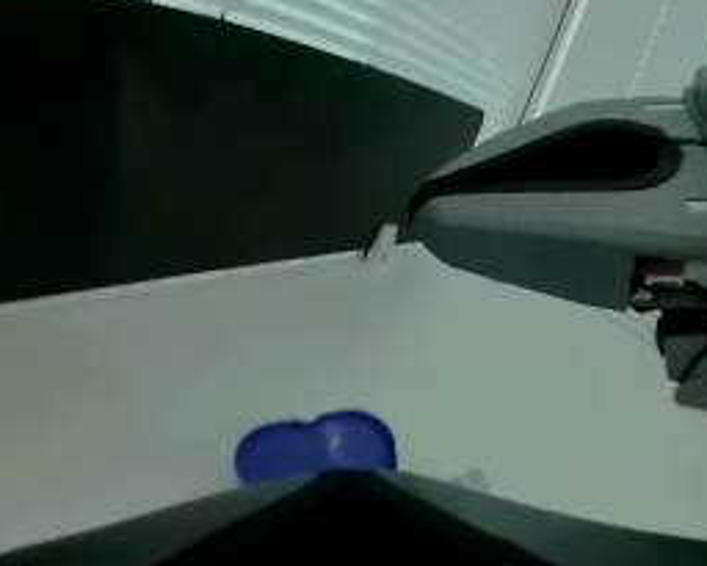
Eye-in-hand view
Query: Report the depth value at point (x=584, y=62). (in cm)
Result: 67.2 cm, roughly.
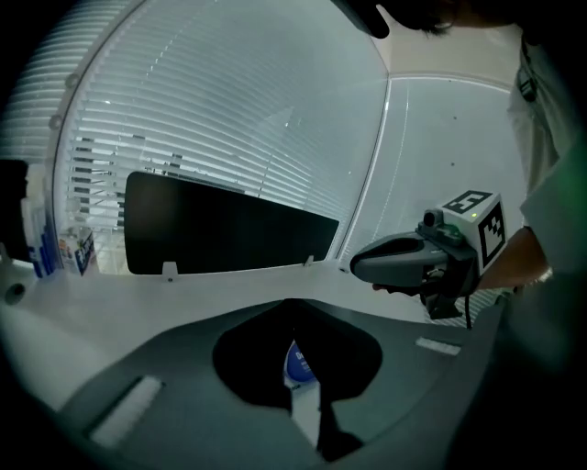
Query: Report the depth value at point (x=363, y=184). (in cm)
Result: 79.7 cm, roughly.
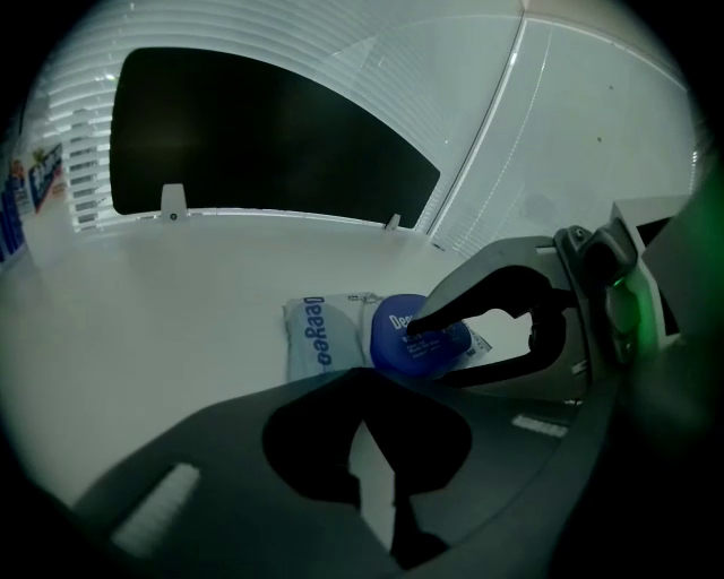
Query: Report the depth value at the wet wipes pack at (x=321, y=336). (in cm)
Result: 12.5 cm, roughly.
